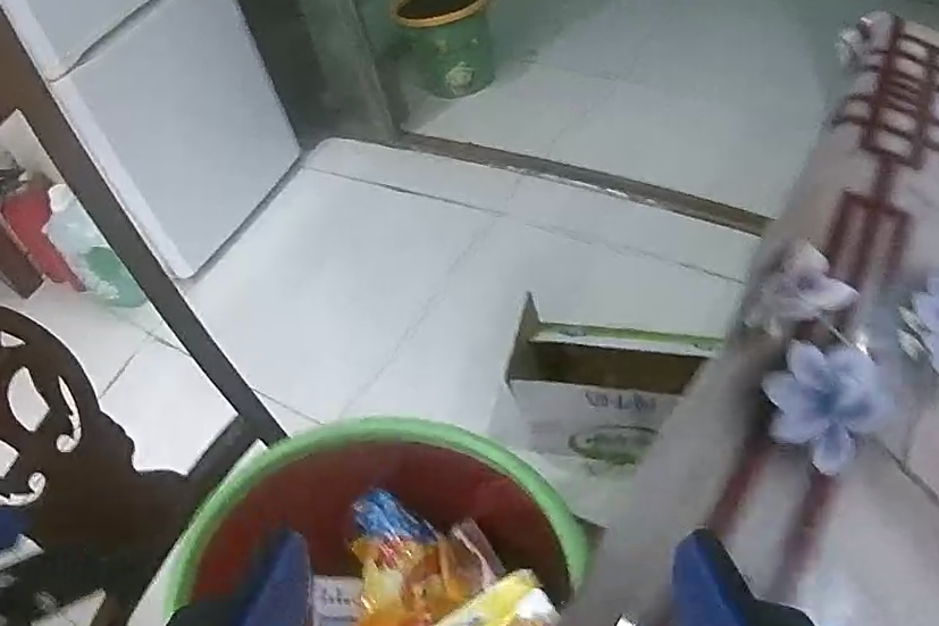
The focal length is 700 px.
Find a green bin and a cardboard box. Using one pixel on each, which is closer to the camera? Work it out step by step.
Green bin: pixel (441, 15), depth ≈ 172.1 cm
Cardboard box: pixel (598, 399), depth ≈ 96.0 cm
Comparison: 96.0 < 172.1
Answer: cardboard box
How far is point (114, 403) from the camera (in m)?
1.373
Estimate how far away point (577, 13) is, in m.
1.948
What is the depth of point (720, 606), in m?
0.098
